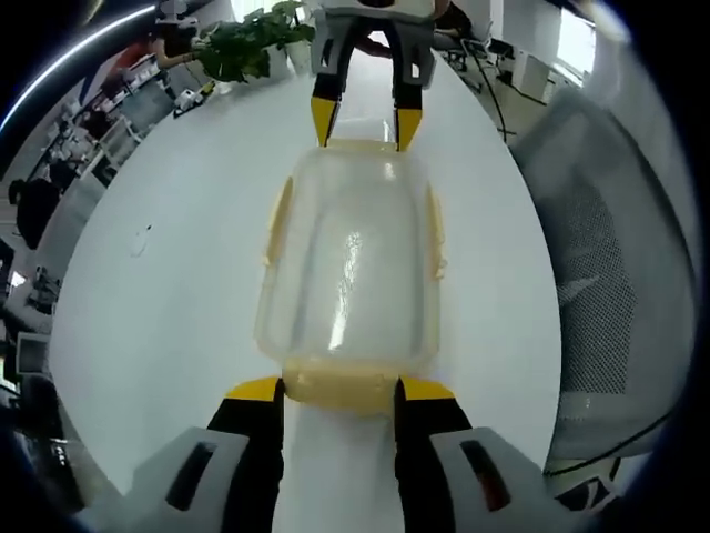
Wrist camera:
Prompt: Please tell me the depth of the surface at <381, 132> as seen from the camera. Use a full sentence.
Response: Seen from the camera, the surface at <381, 132> lies at a depth of 311 millimetres.

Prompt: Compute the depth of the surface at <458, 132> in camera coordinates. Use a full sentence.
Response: The surface at <458, 132> sits 298 millimetres from the camera.

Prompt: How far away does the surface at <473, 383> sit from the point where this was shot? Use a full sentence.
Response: The surface at <473, 383> has a depth from the camera of 160 millimetres.

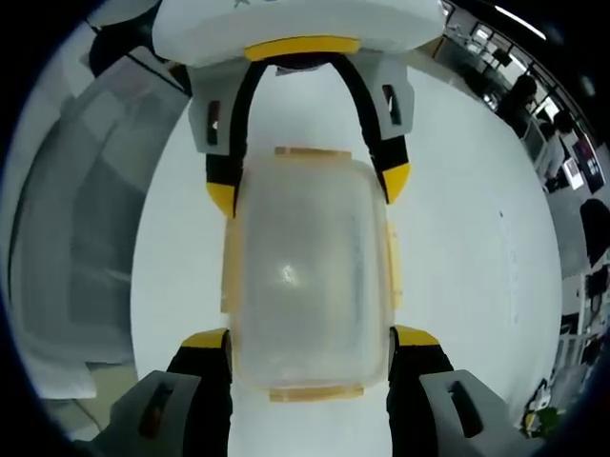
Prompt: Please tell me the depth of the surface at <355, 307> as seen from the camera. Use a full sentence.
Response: Seen from the camera, the surface at <355, 307> lies at a depth of 147 millimetres.

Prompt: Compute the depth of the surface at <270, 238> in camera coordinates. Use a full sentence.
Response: The surface at <270, 238> sits 155 millimetres from the camera.

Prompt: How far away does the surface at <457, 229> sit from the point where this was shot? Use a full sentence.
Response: The surface at <457, 229> has a depth from the camera of 226 millimetres.

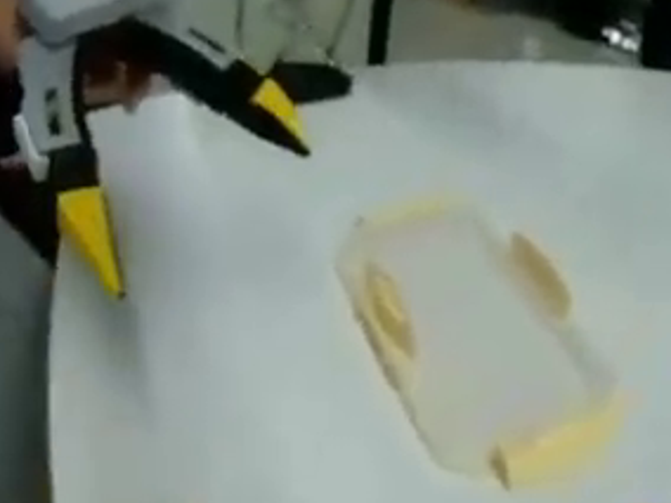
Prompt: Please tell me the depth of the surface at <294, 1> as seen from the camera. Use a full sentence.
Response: Seen from the camera, the surface at <294, 1> lies at a depth of 894 millimetres.

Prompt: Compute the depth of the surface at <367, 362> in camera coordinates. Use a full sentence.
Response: The surface at <367, 362> sits 253 millimetres from the camera.

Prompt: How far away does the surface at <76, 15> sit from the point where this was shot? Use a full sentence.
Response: The surface at <76, 15> has a depth from the camera of 190 millimetres.

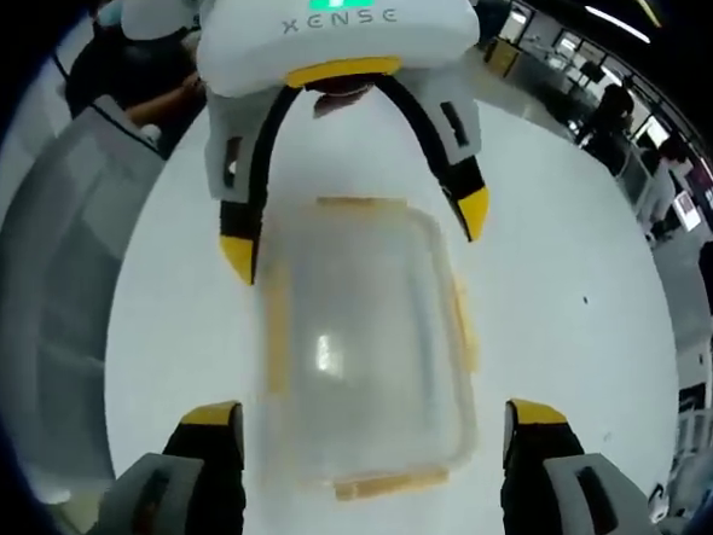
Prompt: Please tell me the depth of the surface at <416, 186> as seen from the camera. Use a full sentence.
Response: Seen from the camera, the surface at <416, 186> lies at a depth of 284 millimetres.

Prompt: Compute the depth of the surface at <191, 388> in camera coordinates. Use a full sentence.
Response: The surface at <191, 388> sits 161 millimetres from the camera.

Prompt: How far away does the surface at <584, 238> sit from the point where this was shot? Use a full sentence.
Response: The surface at <584, 238> has a depth from the camera of 310 millimetres.

